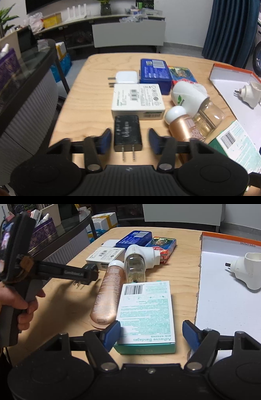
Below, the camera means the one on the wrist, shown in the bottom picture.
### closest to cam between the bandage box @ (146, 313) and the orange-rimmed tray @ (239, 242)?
The bandage box.

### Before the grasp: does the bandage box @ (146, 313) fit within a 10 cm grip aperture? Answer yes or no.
Yes.

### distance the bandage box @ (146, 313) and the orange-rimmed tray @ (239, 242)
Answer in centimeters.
Approximately 26.6 cm.

